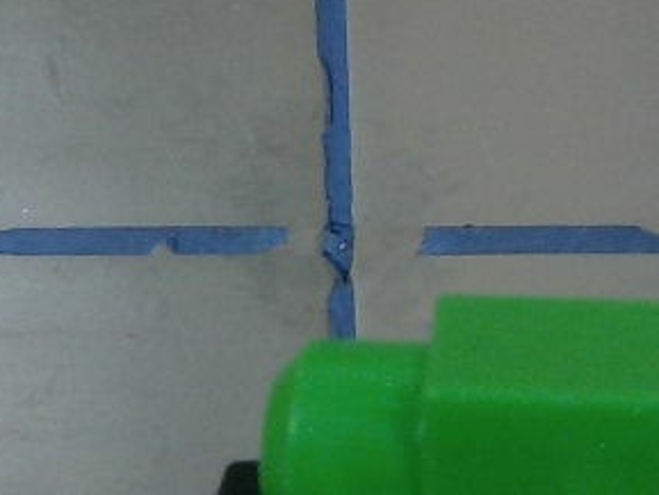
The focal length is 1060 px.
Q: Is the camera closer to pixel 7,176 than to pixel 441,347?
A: No
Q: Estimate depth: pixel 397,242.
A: Roughly 36.3 cm from the viewpoint.
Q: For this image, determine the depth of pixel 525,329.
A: The depth is 13.6 cm.
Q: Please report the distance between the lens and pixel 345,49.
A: Depth: 34.4 cm.
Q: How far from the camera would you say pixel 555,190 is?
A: Somewhere near 35.2 cm.
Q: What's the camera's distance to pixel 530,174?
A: That's 35.1 cm.
